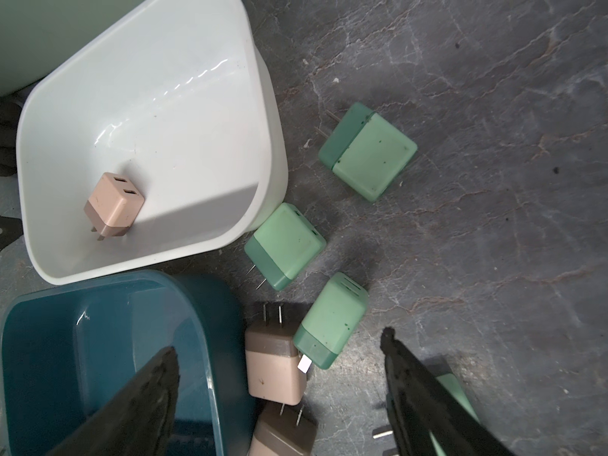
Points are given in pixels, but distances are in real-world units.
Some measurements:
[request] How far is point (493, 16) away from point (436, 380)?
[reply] Best guess: 20.0 centimetres.
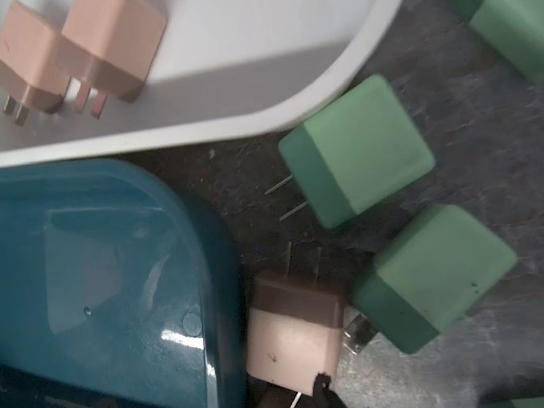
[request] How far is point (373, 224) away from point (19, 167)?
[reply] Best guess: 16.6 centimetres.
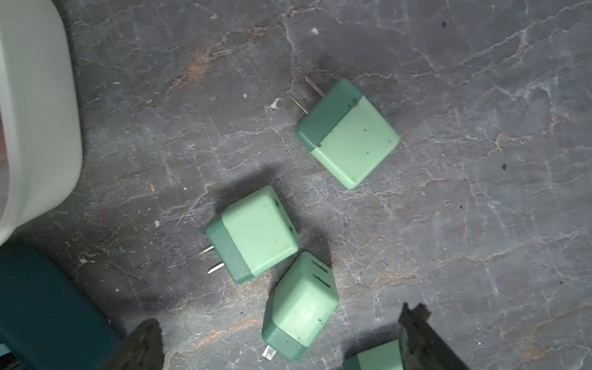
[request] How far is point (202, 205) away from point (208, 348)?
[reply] Best guess: 10.2 centimetres.
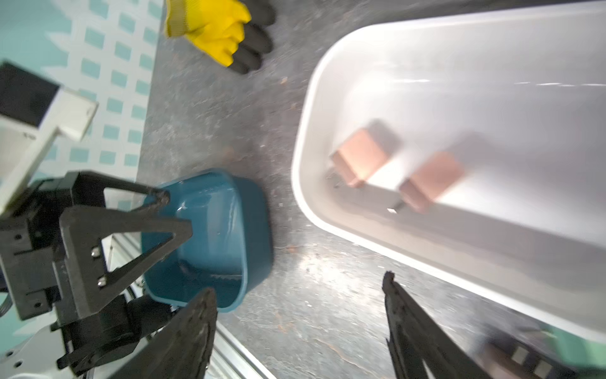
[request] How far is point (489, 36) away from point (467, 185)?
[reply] Best guess: 10.9 centimetres.
